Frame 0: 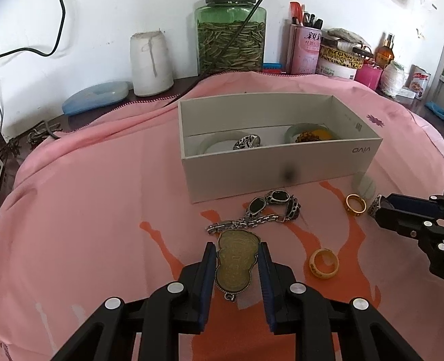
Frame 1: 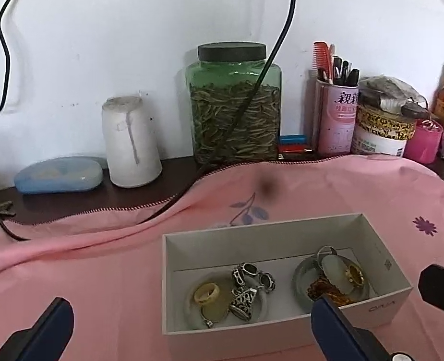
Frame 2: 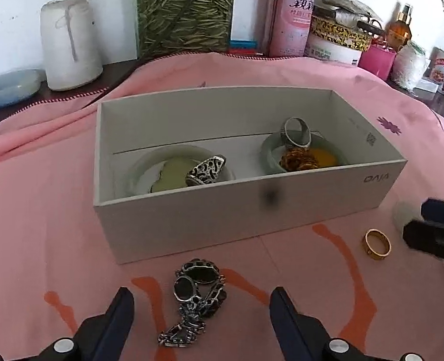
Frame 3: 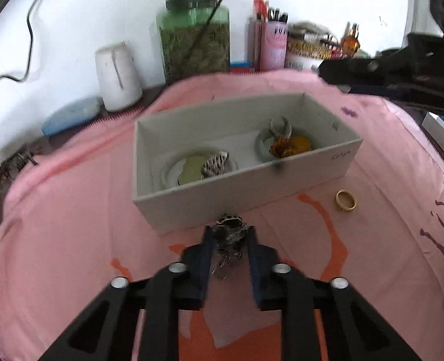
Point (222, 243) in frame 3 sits 12 cm from the camera.
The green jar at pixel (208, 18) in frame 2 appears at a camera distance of 28 cm.
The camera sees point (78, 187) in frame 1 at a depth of 38 cm.
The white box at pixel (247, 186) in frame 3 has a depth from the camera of 12 cm.
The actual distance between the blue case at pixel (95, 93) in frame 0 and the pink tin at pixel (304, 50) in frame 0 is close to 41 cm.
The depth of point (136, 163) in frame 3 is 12 cm.
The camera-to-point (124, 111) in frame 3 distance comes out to 28 cm.
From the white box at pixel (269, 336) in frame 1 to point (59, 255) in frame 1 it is 22 cm.
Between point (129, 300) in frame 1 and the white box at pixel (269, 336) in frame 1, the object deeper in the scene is point (129, 300) in frame 1.
